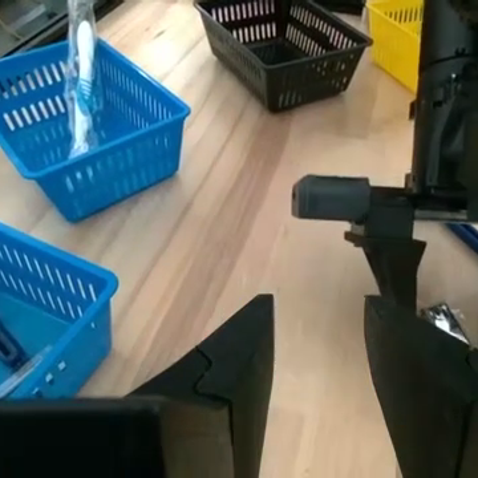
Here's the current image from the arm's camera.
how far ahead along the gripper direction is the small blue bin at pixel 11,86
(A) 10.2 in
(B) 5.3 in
A
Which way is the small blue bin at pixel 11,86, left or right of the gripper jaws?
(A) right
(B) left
B
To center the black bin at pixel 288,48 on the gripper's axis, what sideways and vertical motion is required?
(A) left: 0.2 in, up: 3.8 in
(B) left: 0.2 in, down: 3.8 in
A
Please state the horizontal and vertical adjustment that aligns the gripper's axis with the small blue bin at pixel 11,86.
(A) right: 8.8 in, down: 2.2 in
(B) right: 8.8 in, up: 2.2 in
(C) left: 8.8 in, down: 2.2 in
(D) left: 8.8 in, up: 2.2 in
D
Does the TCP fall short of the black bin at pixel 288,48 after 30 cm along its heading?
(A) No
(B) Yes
B
